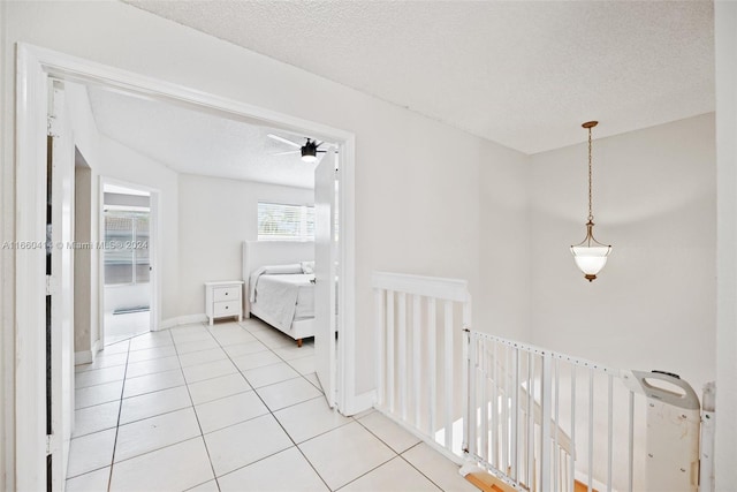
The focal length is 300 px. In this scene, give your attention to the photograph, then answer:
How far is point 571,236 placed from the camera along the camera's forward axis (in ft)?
12.0

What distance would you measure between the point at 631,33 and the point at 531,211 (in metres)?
2.52

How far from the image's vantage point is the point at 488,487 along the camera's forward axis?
1.52 metres

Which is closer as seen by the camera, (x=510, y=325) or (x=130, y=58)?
(x=130, y=58)

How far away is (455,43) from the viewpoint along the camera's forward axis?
70.7 inches

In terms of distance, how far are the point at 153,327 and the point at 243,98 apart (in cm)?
384

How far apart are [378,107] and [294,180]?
320 cm

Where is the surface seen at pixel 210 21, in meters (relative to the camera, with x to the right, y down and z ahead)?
(-0.85, -1.20, 1.61)

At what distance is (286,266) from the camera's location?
5.12 metres

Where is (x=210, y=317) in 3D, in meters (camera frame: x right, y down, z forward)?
(-2.39, 1.08, 4.55)

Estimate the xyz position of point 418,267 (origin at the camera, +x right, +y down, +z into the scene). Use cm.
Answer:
(45, 19, 268)

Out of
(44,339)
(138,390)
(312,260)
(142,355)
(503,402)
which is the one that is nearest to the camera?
(44,339)

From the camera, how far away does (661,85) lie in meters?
2.28

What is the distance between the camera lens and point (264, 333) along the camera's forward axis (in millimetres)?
4219

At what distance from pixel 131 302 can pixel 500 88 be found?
7.53 meters

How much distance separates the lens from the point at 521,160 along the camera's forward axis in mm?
3928

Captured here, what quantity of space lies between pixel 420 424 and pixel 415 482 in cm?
57

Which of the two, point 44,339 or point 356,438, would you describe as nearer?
point 44,339

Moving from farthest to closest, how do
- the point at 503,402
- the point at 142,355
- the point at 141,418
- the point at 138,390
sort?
the point at 142,355
the point at 138,390
the point at 141,418
the point at 503,402

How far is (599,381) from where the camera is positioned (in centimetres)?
331

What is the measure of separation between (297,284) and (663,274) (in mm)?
3951

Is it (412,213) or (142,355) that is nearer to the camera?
(412,213)

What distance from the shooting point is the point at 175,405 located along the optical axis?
2.28m
